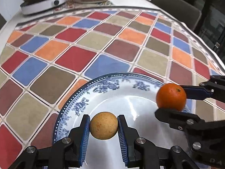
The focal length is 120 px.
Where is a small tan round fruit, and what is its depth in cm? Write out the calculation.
Location: (103, 125)
Opposite edges: (103, 111), (103, 140)
Apparent span = 140 - 111 = 29 px
Physical span ~ 2.7 cm
Depth = focal length * physical span / apparent span = 120 * 2.7 / 29 = 11.2 cm
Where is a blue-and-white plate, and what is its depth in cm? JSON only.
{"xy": [135, 97], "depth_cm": 18.9}
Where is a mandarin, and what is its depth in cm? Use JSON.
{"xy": [171, 96], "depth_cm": 11.7}
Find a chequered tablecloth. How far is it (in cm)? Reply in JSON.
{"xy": [70, 56], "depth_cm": 24.5}
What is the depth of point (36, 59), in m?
0.240
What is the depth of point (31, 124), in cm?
15.9
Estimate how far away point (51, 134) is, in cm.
15.5
